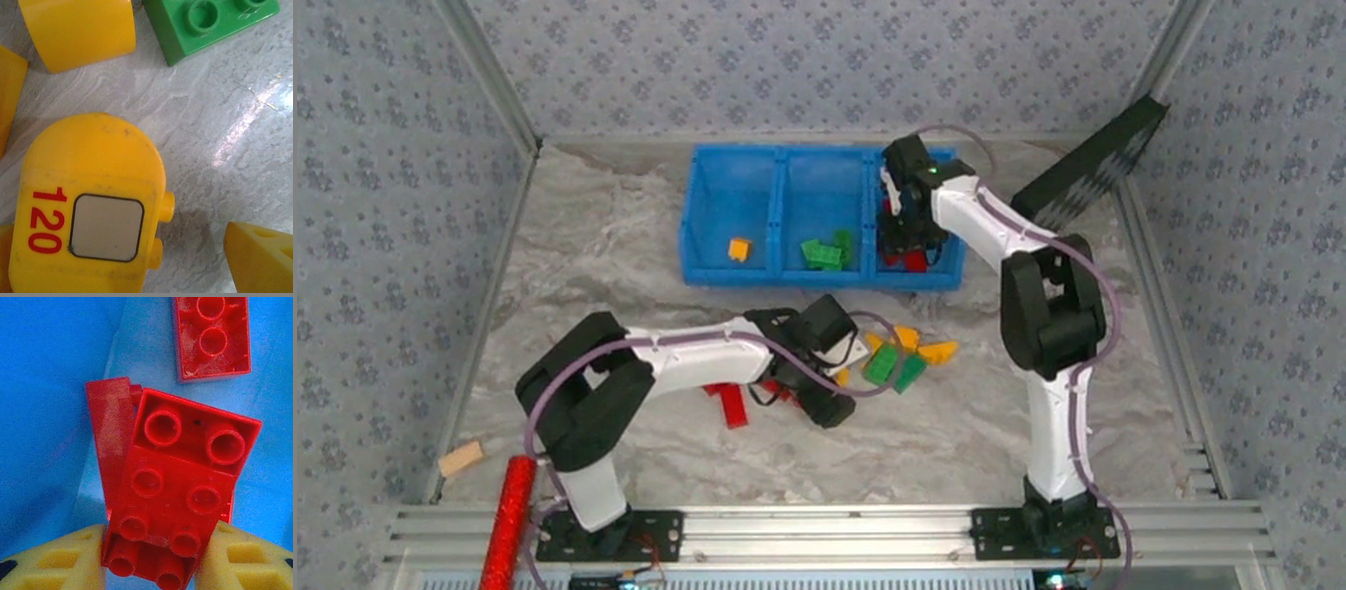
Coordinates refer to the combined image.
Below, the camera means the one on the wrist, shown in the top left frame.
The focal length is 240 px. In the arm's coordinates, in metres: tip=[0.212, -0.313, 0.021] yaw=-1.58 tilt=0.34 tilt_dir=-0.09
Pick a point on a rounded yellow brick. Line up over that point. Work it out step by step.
Rounded yellow brick: at (90, 165)
Where the gripper would land: (124, 236)
Error right in the image ≈ -0.009 m
Error up in the image ≈ 0.033 m
Image right, in the arm's axes = (cos(yaw), sin(yaw)) = (cos(-1.58), sin(-1.58)) = (-0.009, -1.000)
Image up, in the arm's axes = (-sin(yaw), cos(yaw)) = (1.000, -0.009)
Move = error right * image right + error up * image up = -0.009 * (-0.009, -1.000) + 0.033 * (1.000, -0.009) = (0.033, 0.009) m
Goal = tip + move = (0.212, -0.313) + (0.033, 0.009) = (0.245, -0.304) m
Distance to move = sqrt(0.033^2 + 0.009^2) = 0.034 m
Lined up already (within 0.02 m)? 0.034 >= 0.02, so no
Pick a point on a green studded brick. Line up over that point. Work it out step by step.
Green studded brick: at (206, 24)
Where the gripper would land: (124, 236)
Error right in the image ≈ 0.023 m
Error up in the image ≈ 0.072 m
Image right, in the arm's axes = (cos(yaw), sin(yaw)) = (cos(-1.58), sin(-1.58)) = (-0.009, -1.000)
Image up, in the arm's axes = (-sin(yaw), cos(yaw)) = (1.000, -0.009)
Move = error right * image right + error up * image up = 0.023 * (-0.009, -1.000) + 0.072 * (1.000, -0.009) = (0.072, -0.024) m
Goal = tip + move = (0.212, -0.313) + (0.072, -0.024) = (0.284, -0.337) m
Distance to move = sqrt(0.072^2 + (-0.024)^2) = 0.076 m
Lined up already (within 0.02 m)? 0.076 >= 0.02, so no
